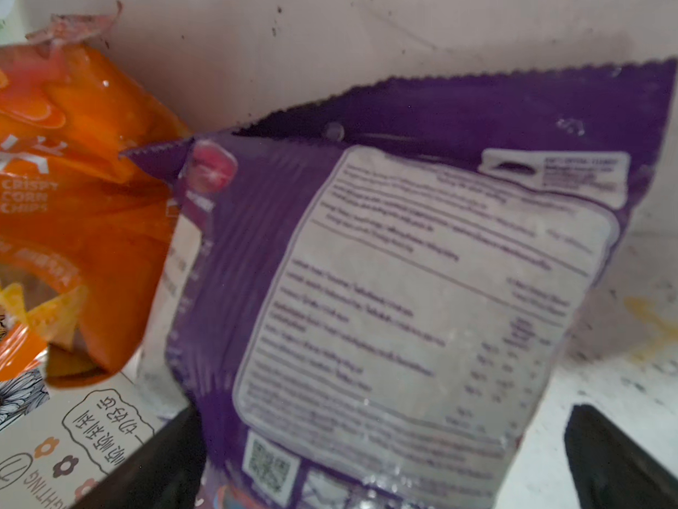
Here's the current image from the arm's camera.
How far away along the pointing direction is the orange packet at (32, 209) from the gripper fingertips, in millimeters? around 38 mm
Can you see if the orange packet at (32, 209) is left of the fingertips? yes
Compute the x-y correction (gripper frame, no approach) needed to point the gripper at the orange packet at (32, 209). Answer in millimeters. 104 mm to the left, 41 mm up
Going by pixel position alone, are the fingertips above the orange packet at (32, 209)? no
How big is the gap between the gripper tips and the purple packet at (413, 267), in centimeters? around 4.9 cm
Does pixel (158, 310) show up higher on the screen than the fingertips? yes
